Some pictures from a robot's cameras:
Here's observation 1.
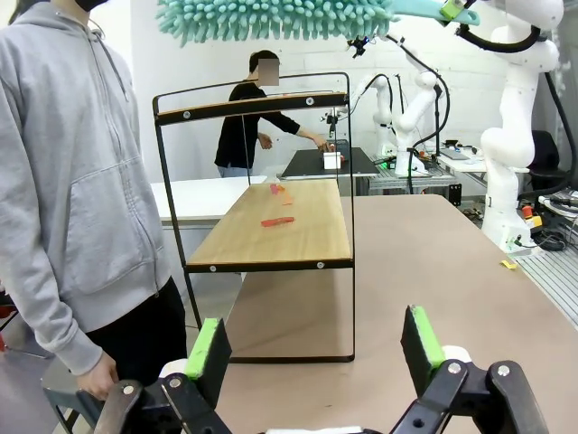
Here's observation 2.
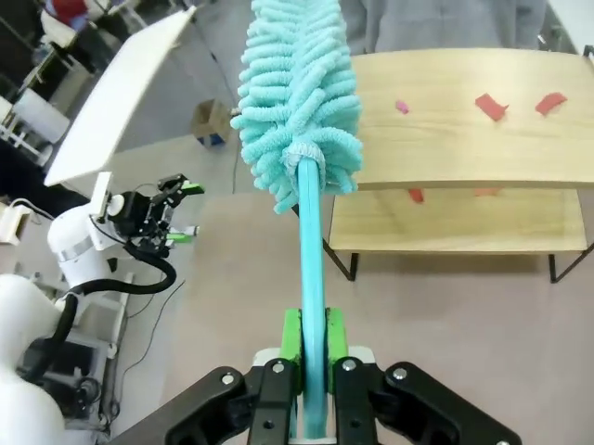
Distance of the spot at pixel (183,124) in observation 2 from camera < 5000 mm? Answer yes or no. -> yes
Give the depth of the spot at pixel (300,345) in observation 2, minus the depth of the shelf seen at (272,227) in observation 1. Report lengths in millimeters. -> -349 mm
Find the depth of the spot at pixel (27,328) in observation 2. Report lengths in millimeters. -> about 339 mm
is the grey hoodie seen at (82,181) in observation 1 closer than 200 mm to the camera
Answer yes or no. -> no
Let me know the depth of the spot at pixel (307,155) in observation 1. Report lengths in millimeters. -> about 2556 mm
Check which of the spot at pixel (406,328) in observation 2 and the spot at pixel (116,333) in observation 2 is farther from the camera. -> the spot at pixel (116,333) in observation 2
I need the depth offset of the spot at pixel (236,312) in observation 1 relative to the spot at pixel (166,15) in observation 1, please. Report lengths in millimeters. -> about 244 mm
